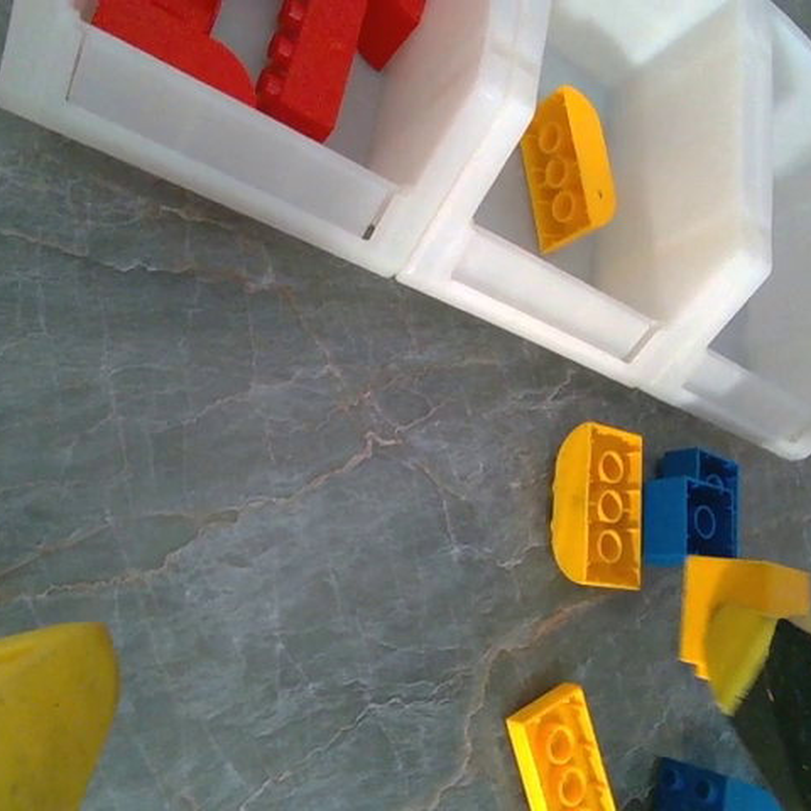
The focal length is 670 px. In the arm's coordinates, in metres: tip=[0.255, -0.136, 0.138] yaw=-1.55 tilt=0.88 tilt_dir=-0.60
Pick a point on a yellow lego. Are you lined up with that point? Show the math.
Yellow lego: at (600, 460)
Going straight down, the gripper lands at: (195, 607)
Gap right in the picture: about 0.151 m
Gap up in the picture: about 0.053 m
Picture right, in the arm's axes = (cos(yaw), sin(yaw)) = (cos(-1.55), sin(-1.55)) = (0.021, -1.000)
Picture up, in the arm's axes = (-sin(yaw), cos(yaw)) = (1.000, 0.021)
Move = gap right * picture right + gap up * picture up = 0.151 * (0.021, -1.000) + 0.053 * (1.000, 0.021) = (0.056, -0.150) m
Goal = tip + move = (0.255, -0.136) + (0.056, -0.150) = (0.311, -0.286) m
Length of the move = sqrt(0.056^2 + (-0.150)^2) = 0.160 m
Lined up (within 0.02 m)? 0.160 >= 0.02, so no
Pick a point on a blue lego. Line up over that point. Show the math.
Blue lego: at (691, 519)
Going straight down, the gripper lands at: (195, 607)
Gap right in the picture: about 0.183 m
Gap up in the picture: about 0.028 m
Picture right, in the arm's axes = (cos(yaw), sin(yaw)) = (cos(-1.55), sin(-1.55)) = (0.021, -1.000)
Picture up, in the arm's axes = (-sin(yaw), cos(yaw)) = (1.000, 0.021)
Move = gap right * picture right + gap up * picture up = 0.183 * (0.021, -1.000) + 0.028 * (1.000, 0.021) = (0.032, -0.182) m
Goal = tip + move = (0.255, -0.136) + (0.032, -0.182) = (0.287, -0.318) m
Length of the move = sqrt(0.032^2 + (-0.182)^2) = 0.185 m
Lined up to begin with (within 0.02 m)? 0.185 >= 0.02, so no
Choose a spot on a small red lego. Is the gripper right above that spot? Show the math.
Small red lego: at (311, 49)
Going straight down, the gripper lands at: (195, 607)
Gap right in the picture: about 0.016 m
Gap up in the picture: about 0.176 m
Picture right, in the arm's axes = (cos(yaw), sin(yaw)) = (cos(-1.55), sin(-1.55)) = (0.021, -1.000)
Picture up, in the arm's axes = (-sin(yaw), cos(yaw)) = (1.000, 0.021)
Move = gap right * picture right + gap up * picture up = 0.016 * (0.021, -1.000) + 0.176 * (1.000, 0.021) = (0.176, -0.012) m
Goal = tip + move = (0.255, -0.136) + (0.176, -0.012) = (0.431, -0.148) m
Length of the move = sqrt(0.176^2 + (-0.012)^2) = 0.176 m
Lined up (within 0.02 m)? 0.176 >= 0.02, so no
